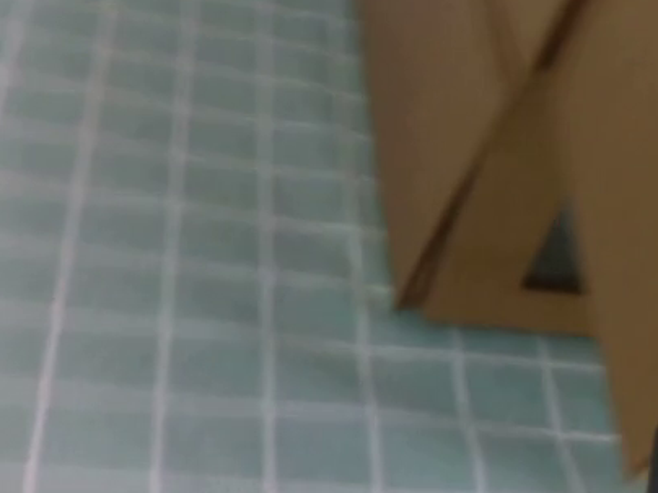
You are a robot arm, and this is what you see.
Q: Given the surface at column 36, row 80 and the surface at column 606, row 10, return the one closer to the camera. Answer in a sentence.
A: That would be the surface at column 606, row 10.
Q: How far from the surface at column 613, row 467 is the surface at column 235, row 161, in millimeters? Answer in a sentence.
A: That's roughly 247 millimeters.
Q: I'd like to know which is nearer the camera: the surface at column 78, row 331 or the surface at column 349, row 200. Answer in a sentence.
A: The surface at column 78, row 331 is nearer.
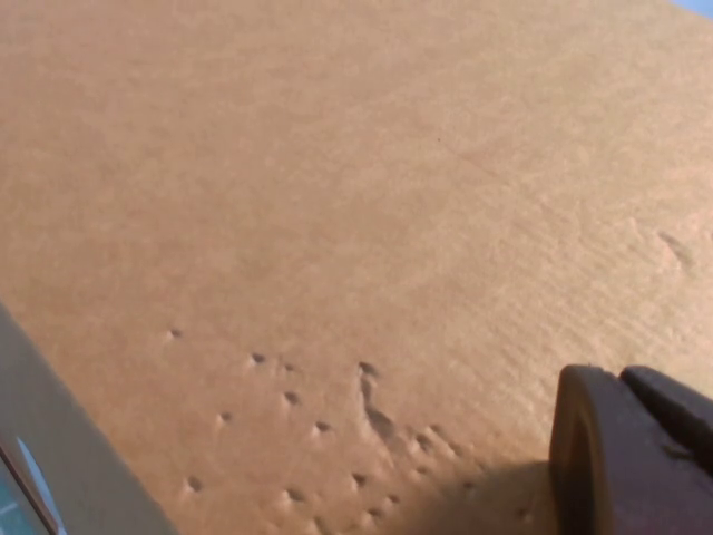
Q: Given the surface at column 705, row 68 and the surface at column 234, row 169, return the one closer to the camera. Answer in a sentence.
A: That would be the surface at column 234, row 169.
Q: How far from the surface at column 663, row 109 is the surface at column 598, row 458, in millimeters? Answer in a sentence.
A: That's roughly 169 millimeters.
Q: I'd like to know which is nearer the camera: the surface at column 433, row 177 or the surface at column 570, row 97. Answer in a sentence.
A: The surface at column 433, row 177 is nearer.
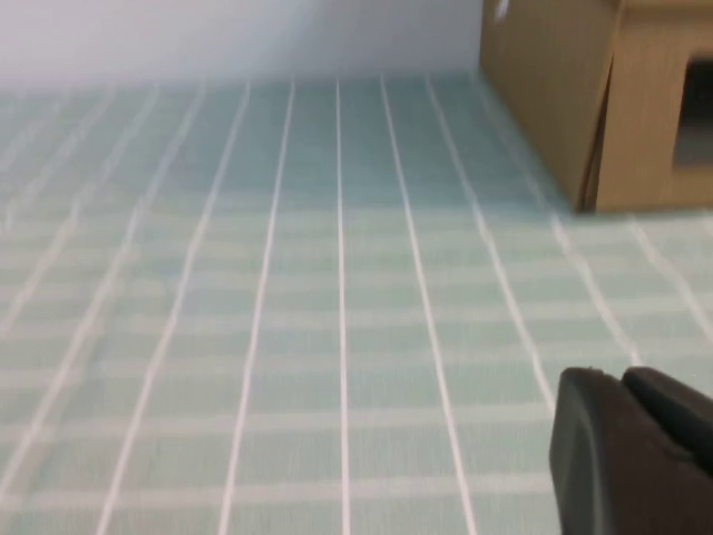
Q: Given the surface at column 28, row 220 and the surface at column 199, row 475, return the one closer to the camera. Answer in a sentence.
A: That would be the surface at column 199, row 475.
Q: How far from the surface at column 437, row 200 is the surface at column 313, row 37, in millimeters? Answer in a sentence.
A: That's roughly 295 millimeters.
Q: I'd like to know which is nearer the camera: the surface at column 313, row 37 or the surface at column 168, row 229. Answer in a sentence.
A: The surface at column 168, row 229 is nearer.
